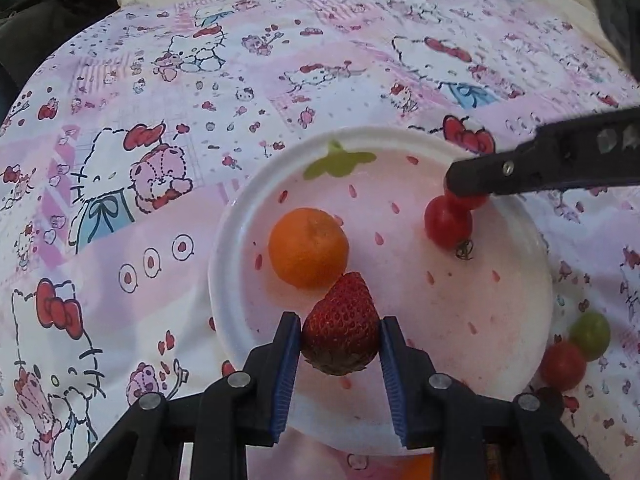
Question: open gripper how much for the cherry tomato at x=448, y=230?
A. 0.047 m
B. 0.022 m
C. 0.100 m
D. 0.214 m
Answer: B.

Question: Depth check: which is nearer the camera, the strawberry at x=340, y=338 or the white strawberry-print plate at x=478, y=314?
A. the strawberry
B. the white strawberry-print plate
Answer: A.

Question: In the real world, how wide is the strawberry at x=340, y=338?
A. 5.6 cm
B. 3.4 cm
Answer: B.

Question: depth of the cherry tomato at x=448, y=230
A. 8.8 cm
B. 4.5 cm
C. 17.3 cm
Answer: C.

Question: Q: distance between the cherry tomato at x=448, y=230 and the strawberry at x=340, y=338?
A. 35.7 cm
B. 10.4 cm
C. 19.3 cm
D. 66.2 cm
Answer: B.

